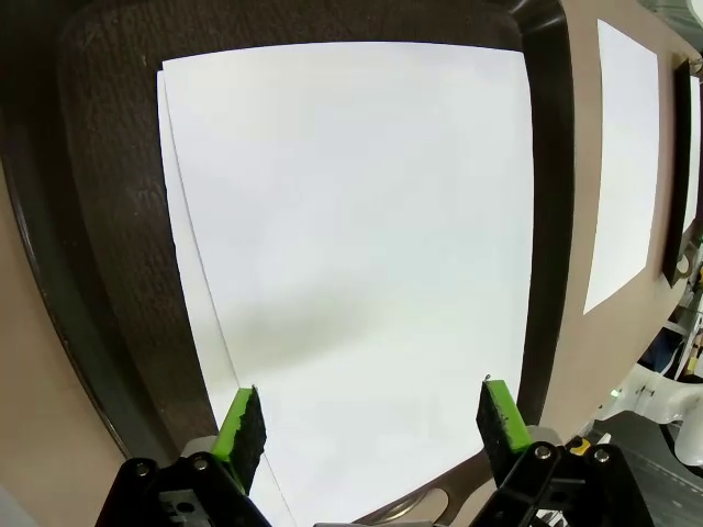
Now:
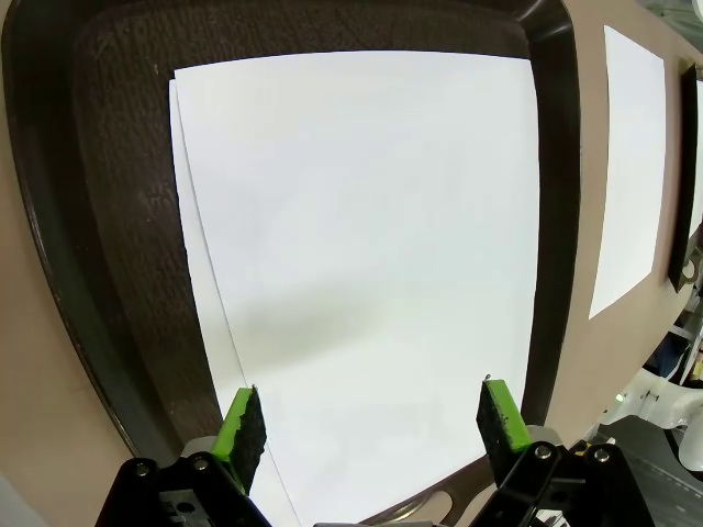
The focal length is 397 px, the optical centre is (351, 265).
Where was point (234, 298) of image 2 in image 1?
[224, 293]
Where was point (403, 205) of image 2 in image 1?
[396, 199]
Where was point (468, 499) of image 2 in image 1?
[464, 496]
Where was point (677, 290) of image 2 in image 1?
[671, 285]
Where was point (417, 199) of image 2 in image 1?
[410, 192]
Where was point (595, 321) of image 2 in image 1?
[590, 315]
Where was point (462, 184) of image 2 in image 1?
[456, 178]
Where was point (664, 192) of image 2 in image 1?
[657, 187]
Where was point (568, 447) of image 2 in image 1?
[565, 445]
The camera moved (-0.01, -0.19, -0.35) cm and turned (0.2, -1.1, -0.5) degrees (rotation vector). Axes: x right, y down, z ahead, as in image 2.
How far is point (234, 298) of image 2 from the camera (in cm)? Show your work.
Match in image 1: (224, 293)
Lens distortion: small
Corrected for the turn = (224, 293) rotated by (-0.2, 1.1, 0.5) degrees = (232, 293)
Shift in y = 293 - 298 = -5 px, too small to triangulate
Depth: about 16.2 cm
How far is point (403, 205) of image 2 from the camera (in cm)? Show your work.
Match in image 1: (396, 199)
Lens distortion: small
Corrected for the turn = (396, 199) rotated by (-0.2, 1.1, 0.5) degrees = (404, 201)
Shift in y = 201 - 205 = -4 px, too small to triangulate
Depth: about 19.4 cm
